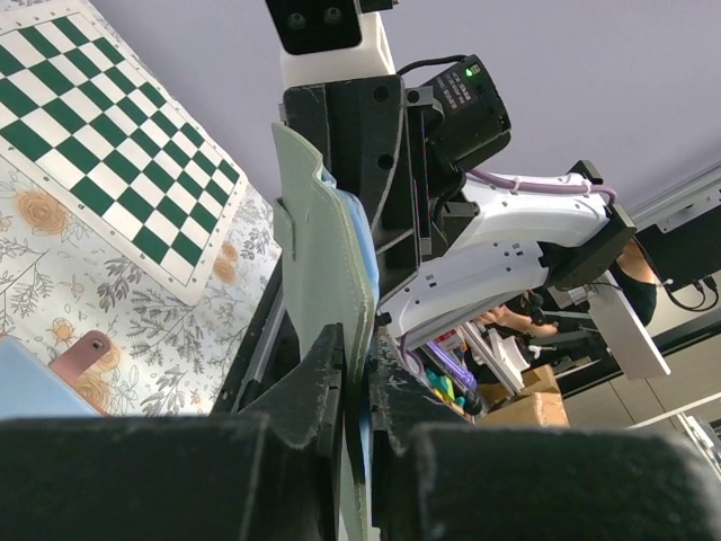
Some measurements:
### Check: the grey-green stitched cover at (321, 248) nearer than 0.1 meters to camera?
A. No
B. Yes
A

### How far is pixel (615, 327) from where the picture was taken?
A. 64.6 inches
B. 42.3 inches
B

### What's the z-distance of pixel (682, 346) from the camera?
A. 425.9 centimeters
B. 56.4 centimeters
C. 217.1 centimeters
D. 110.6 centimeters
A

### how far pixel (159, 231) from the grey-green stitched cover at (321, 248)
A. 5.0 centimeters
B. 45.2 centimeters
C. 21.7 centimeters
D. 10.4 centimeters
B

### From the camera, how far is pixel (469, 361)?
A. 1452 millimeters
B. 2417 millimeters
A

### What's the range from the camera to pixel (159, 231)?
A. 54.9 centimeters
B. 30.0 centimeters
A

